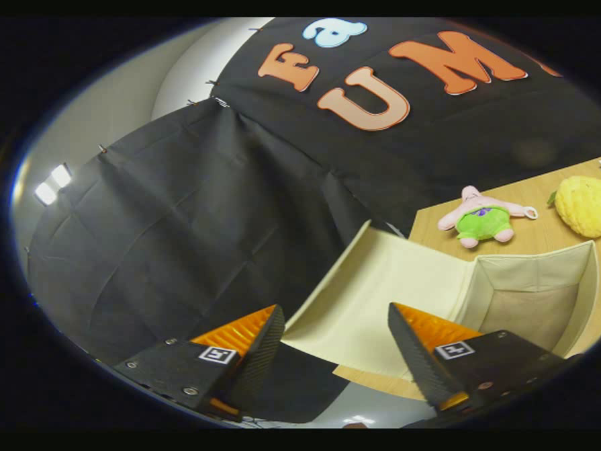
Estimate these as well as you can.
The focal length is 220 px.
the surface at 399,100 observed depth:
55.5cm
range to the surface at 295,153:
96.4cm
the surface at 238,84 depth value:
80.5cm
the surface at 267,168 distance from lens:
92.3cm
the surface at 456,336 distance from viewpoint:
7.6cm
